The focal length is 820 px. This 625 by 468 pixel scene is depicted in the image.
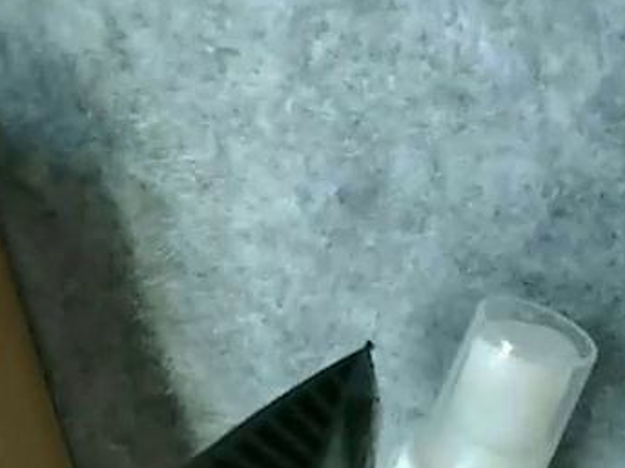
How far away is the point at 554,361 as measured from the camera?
0.104 meters

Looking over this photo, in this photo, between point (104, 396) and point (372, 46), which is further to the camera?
point (104, 396)

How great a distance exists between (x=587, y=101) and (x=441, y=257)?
0.030 meters

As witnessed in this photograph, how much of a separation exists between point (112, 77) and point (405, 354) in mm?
60

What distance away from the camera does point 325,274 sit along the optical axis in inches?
4.92

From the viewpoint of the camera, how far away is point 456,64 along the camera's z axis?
0.358 feet

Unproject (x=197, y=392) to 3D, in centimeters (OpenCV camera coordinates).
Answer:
(-1.9, 2.6, 14.0)

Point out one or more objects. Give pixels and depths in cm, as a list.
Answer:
- carpet (558, 35): 10.4 cm

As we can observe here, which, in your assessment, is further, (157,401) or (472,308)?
(157,401)

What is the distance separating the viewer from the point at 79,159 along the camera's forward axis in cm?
13.3

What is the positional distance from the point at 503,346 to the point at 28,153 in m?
0.081

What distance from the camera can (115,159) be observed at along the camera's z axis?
5.17 inches

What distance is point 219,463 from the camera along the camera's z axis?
104 millimetres

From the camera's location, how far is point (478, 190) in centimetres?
11.3

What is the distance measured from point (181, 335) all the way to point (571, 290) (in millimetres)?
63

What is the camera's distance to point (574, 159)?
10.7 cm

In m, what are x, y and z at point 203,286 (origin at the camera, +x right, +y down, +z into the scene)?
(-0.017, 0.008, 0.133)
